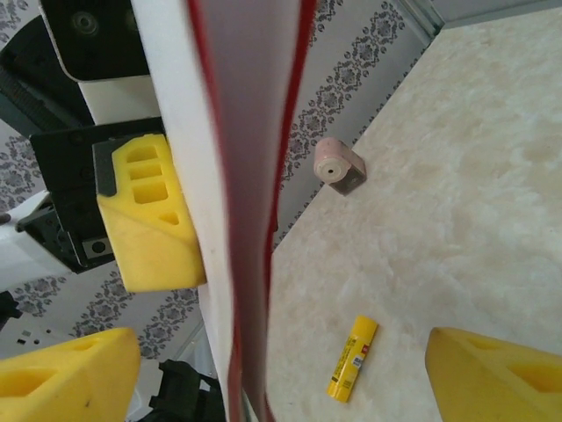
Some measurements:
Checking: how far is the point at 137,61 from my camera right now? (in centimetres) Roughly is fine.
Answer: Approximately 14 cm
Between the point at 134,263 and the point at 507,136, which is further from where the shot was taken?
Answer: The point at 507,136
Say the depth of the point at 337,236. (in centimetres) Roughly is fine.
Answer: Approximately 57 cm
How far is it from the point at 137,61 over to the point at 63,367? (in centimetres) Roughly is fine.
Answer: Approximately 12 cm
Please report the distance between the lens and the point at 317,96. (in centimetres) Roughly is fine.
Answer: Approximately 72 cm
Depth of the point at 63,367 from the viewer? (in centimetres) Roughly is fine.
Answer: Approximately 7 cm
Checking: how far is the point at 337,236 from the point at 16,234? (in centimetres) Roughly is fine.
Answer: Approximately 43 cm
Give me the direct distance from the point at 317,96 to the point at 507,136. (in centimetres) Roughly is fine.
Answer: Approximately 40 cm
